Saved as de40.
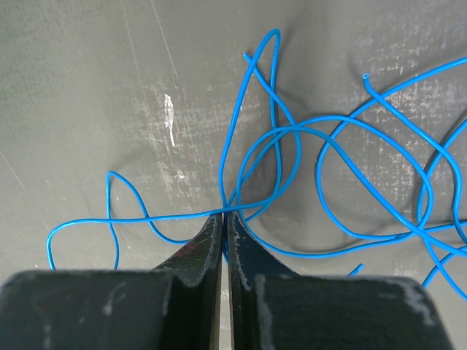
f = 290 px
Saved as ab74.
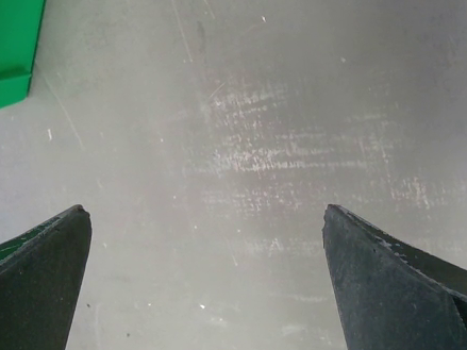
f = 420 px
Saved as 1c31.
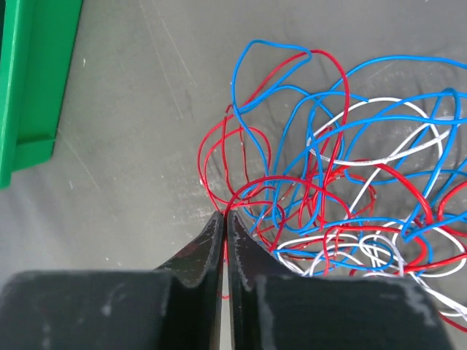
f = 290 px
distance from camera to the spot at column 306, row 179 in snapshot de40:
13.9 cm
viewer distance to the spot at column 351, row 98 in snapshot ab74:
19.1 cm
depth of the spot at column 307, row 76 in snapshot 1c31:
19.1 cm
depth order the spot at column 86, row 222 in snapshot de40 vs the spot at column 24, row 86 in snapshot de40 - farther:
the spot at column 86, row 222 in snapshot de40
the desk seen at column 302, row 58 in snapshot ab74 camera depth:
19.6 cm
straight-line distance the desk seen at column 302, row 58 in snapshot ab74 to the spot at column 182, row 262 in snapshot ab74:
16.4 cm
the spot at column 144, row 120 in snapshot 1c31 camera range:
24.4 cm
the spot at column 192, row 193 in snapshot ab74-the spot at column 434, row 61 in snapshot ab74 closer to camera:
the spot at column 434, row 61 in snapshot ab74
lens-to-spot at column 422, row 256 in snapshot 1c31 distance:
18.6 cm
